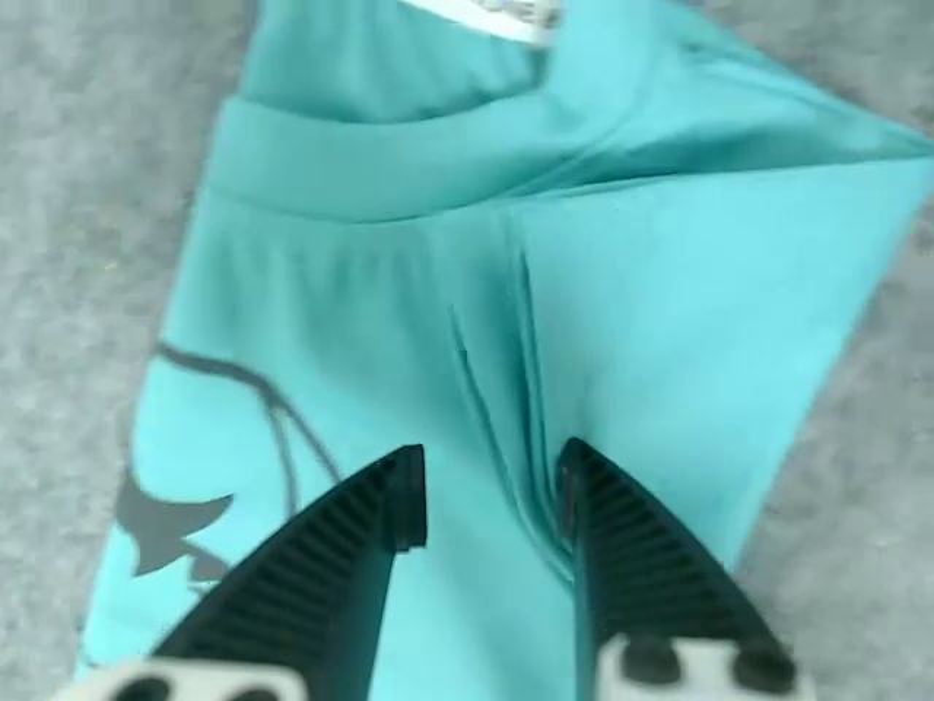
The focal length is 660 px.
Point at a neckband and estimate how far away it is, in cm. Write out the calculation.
Position in the image: (425, 152)
Endpoints: (215, 189), (650, 65)
Size in pixels = √((650 - 215)² + (189 - 65)²) = 452 px
True size ≈ 9.7 cm
Distance from the camera = focal length · true size / size in pixels = 660 · 9.7 / 452 = 14.2 cm
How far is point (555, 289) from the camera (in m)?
0.136
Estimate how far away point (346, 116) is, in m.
0.137
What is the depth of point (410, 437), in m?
0.145
